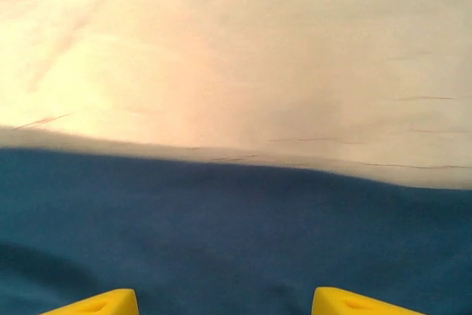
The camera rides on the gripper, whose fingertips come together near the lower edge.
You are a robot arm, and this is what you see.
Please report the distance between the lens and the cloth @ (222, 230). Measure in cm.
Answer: 15.0 centimeters
